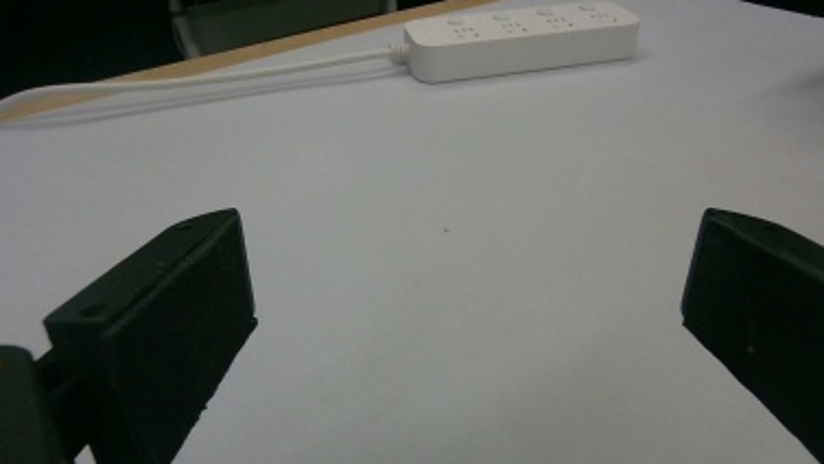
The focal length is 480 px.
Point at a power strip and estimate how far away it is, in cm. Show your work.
Position in the image: (486, 44)
Edges: (411, 52), (637, 27)
Span in the image = √((637 − 411)² + (52 − 27)²) = 227 px
Physical span ≈ 19.6 cm
Distance = focal length × physical span / span in the image = 480 × 19.6 / 227 = 41.4 cm
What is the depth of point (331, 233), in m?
0.263
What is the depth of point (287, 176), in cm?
30.5
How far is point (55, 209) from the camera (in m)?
0.286
